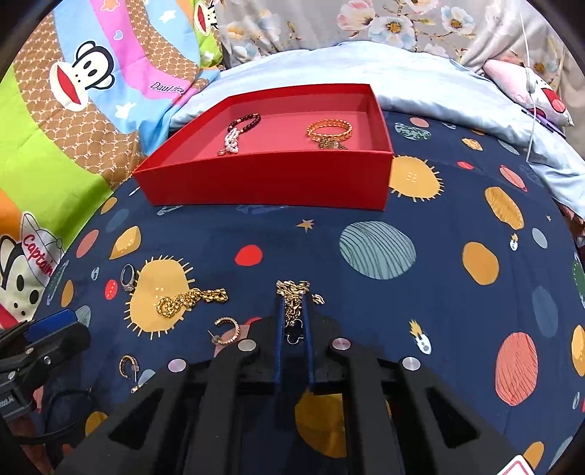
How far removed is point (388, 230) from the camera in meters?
0.15

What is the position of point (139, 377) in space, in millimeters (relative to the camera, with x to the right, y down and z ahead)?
(-102, 87, 105)

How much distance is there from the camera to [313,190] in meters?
0.16

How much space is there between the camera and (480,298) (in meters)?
0.10

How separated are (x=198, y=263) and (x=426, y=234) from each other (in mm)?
166

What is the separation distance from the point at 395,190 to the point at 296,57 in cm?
88.4

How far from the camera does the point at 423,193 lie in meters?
0.17

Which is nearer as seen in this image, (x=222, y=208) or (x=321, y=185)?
(x=321, y=185)

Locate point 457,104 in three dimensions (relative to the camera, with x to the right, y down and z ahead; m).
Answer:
(0.280, -0.242, 0.252)

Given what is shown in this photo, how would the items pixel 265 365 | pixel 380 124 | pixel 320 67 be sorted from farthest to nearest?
pixel 320 67 → pixel 380 124 → pixel 265 365

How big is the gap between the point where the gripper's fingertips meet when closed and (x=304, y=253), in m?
0.04

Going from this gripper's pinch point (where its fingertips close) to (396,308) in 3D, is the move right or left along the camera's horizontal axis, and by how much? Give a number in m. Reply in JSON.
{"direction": "right", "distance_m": 0.057}

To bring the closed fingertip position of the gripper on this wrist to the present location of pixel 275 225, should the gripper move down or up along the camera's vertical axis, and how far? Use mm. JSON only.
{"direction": "up", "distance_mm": 51}

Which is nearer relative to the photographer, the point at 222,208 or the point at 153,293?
the point at 153,293

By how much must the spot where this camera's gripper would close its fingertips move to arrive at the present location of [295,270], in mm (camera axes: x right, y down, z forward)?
(0, -21, 11)

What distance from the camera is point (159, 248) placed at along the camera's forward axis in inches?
6.80

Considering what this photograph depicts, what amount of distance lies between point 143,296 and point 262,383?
0.13m

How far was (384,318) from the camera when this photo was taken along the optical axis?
113 mm

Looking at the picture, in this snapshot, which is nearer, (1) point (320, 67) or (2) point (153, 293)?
(2) point (153, 293)

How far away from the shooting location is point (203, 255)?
0.525 feet

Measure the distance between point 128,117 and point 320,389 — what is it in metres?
0.58

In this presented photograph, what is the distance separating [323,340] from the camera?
0.08 metres

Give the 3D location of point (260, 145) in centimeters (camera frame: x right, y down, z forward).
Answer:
(-4.1, -12.4, 25.9)

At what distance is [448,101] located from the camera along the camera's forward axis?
25.9 cm

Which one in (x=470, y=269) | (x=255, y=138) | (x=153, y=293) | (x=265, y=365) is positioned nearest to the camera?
(x=265, y=365)

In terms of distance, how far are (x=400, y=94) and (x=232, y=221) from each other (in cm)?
31.9

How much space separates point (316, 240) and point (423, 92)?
0.37 metres
